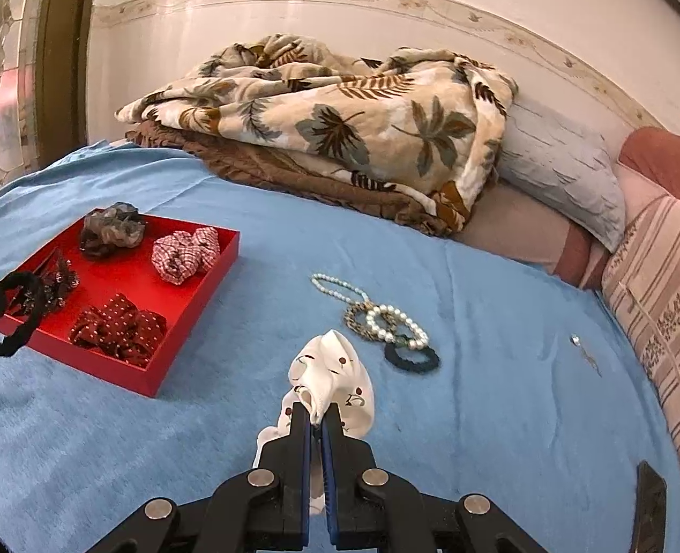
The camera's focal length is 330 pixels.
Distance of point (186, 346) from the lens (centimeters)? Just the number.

27.5

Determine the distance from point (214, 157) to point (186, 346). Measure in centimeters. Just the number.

51.2

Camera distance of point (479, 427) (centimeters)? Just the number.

27.3

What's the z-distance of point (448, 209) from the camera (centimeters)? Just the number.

62.4

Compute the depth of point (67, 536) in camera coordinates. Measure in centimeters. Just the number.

10.5

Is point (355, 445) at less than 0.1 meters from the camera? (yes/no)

yes

